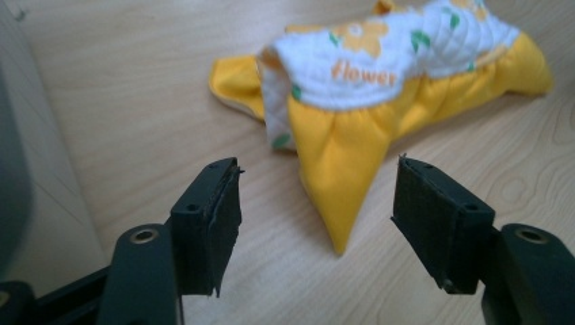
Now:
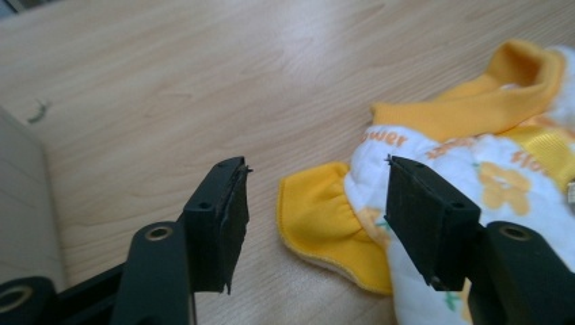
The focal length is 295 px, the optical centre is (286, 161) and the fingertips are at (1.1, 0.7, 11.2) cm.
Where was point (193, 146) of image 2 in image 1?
[155, 48]
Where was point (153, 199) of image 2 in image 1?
[124, 78]
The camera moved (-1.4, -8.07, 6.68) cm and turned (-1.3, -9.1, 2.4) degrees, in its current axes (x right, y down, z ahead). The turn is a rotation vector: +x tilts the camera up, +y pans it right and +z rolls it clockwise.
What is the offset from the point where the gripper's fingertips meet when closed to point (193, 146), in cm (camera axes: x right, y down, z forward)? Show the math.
Match in image 1: (155, 48)
Lens distortion: small
Corrected for the turn = (155, 48) rotated by (1.3, 9.1, -2.4) degrees = (203, 51)
Parallax in y = 51 − 146 = -95 px
Pixels from centre = 51 − 161 = -110 px
Depth = (focal length × move down − pixels from centre × move ahead) / parallax = (295 × (-8.07) − (-110) × 6.68) / (-95) = (-2380.65 − (-734.8)) / (-95) = -1645.85 / (-95) = 17.3 cm
Right of the camera = (x − centre x) × depth / focal length = (193 − 286) × 17.3 / 295 = -5.5 cm
Down from the camera = (y − centre y) × depth / focal length = (146 − 161) × 17.3 / 295 = -0.9 cm
Offset = (right, down, depth) − fingertips = (-5.5, -0.9, 17.3) − (1.1, 0.7, 11.2) = (-6.6, -1.6, 6.1) cm
If I closed now, would that point be between the fingertips? no
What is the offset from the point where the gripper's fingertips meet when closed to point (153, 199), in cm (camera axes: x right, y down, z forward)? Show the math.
Match in image 1: (124, 78)
Lens distortion: small
Corrected for the turn = (124, 78) rotated by (1.3, 9.1, -2.4) degrees = (177, 82)
Parallax in y = 82 − 199 = -117 px
Pixels from centre = 82 − 161 = -79 px
Depth = (focal length × move down − pixels from centre × move ahead) / parallax = (295 × (-8.07) − (-79) × 6.68) / (-117) = (-2380.65 − (-527.72)) / (-117) = -1852.93 / (-117) = 15.8 cm
Right of the camera = (x − centre x) × depth / focal length = (153 − 286) × 15.8 / 295 = -7.1 cm
Down from the camera = (y − centre y) × depth / focal length = (199 − 161) × 15.8 / 295 = 2.0 cm
Offset = (right, down, depth) − fingertips = (-7.1, 2.0, 15.8) − (1.1, 0.7, 11.2) = (-8.2, 1.3, 4.6) cm
If I closed now, would that point be between the fingertips? no
